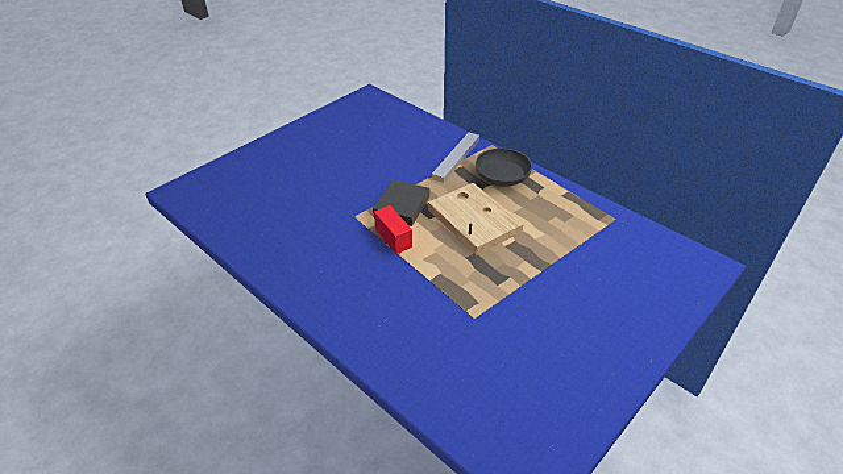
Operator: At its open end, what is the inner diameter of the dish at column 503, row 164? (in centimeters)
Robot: 10 centimetres
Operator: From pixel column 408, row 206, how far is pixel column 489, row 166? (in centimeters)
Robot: 21 centimetres
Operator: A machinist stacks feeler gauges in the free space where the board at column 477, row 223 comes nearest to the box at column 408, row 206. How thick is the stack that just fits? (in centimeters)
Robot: 1 centimetre
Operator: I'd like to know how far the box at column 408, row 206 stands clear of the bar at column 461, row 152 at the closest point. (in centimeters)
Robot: 5 centimetres
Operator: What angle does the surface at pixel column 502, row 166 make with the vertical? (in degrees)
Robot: 88°
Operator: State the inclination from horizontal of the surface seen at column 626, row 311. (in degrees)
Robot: 0°
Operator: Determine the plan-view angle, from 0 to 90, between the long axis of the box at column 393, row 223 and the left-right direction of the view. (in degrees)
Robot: 58°
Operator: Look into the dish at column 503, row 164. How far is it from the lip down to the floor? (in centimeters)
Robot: 2 centimetres
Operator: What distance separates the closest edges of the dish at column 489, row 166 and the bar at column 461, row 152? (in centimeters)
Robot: 4 centimetres
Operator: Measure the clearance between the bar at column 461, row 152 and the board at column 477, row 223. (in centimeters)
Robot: 5 centimetres
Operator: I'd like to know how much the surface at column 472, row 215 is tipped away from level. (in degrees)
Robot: 0°
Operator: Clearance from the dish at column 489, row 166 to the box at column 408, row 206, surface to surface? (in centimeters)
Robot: 10 centimetres
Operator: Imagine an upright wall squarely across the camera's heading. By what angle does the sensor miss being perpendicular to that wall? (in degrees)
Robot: 47°
